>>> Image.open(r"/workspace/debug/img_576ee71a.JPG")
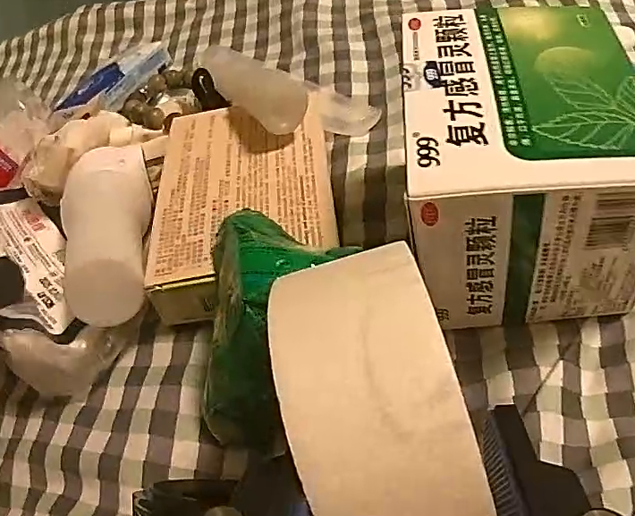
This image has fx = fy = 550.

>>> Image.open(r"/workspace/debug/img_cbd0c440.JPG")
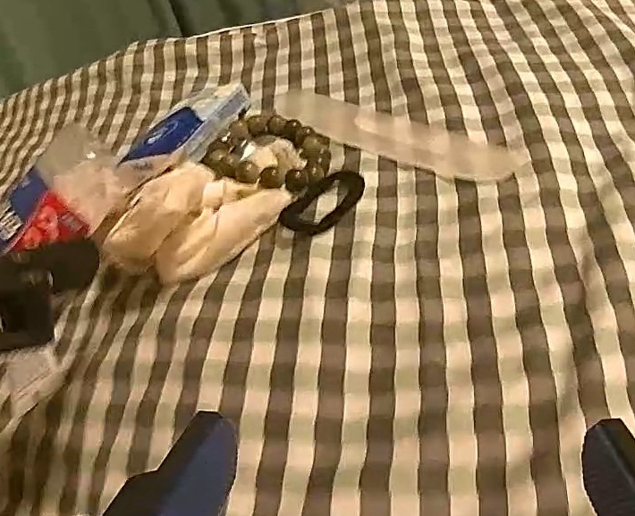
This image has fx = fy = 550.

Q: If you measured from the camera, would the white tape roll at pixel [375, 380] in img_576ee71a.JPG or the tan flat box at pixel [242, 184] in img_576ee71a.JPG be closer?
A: The white tape roll.
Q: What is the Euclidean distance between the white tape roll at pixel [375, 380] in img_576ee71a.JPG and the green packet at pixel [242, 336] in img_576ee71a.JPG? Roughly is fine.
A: 55 mm.
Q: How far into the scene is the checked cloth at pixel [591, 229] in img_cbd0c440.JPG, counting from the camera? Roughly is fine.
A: 206 mm.
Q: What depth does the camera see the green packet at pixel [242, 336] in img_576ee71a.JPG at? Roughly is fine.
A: 141 mm.
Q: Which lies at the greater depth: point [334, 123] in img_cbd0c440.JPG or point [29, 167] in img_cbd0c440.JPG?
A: Point [29, 167] in img_cbd0c440.JPG.
